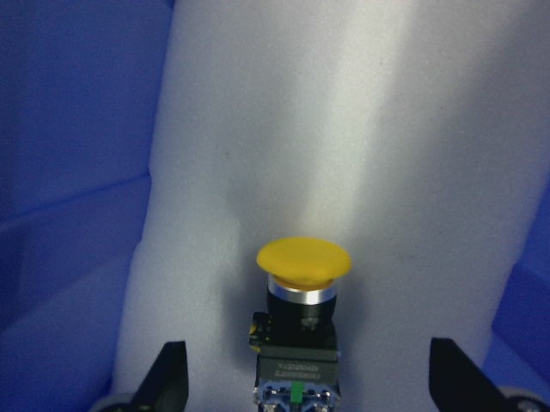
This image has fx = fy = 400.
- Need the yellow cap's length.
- About 4.1 cm
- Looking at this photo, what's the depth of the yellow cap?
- About 16.7 cm
